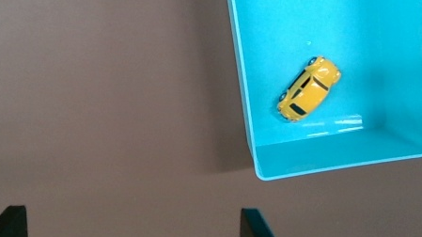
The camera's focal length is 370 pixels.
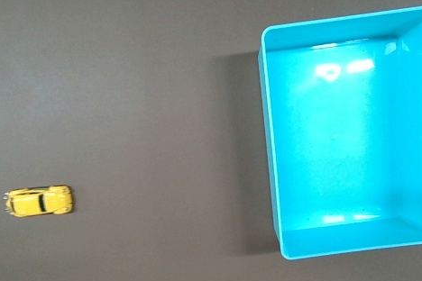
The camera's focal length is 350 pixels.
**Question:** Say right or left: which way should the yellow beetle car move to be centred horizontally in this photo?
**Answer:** Right.

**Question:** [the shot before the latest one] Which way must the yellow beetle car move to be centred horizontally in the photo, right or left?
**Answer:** Left.

